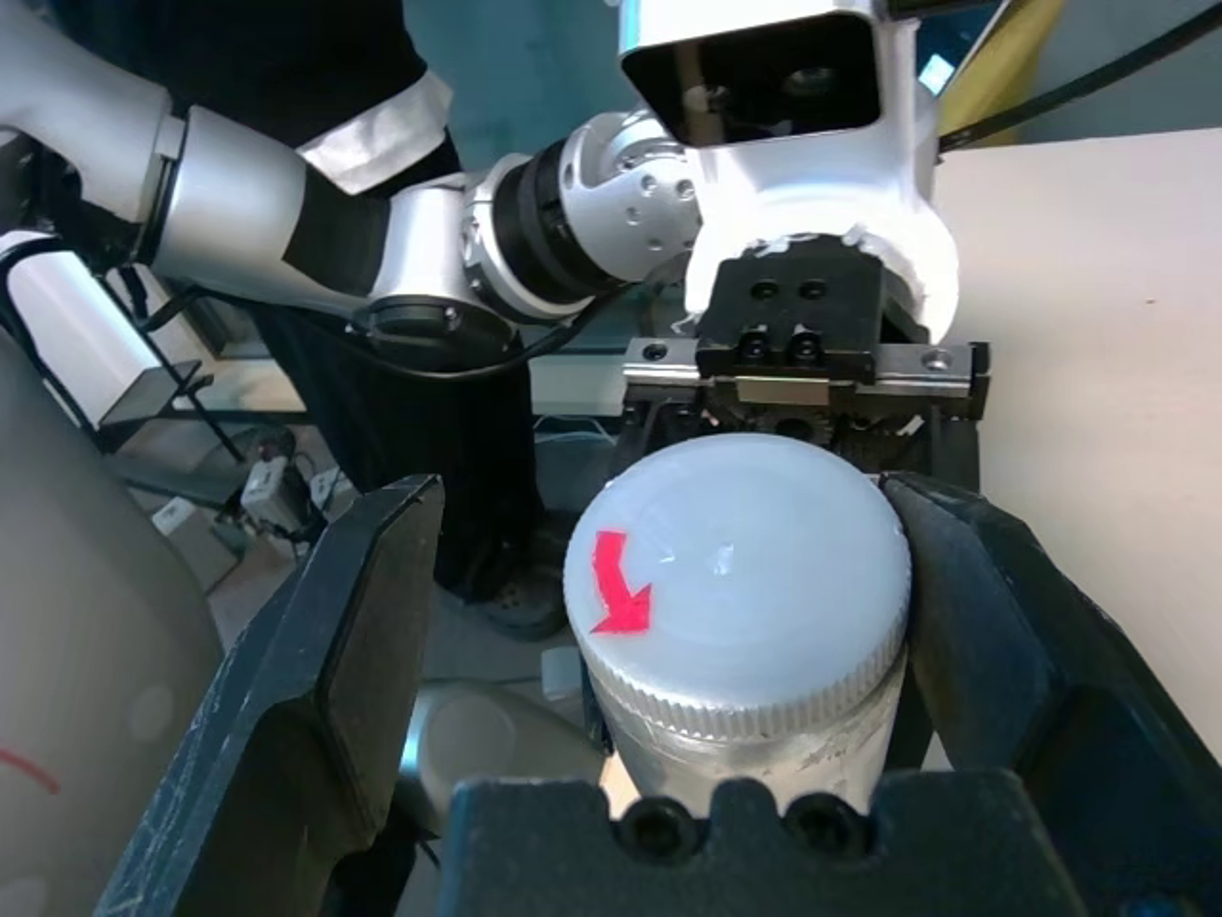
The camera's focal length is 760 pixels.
- width of the cap near x=739, y=572: 5 centimetres.
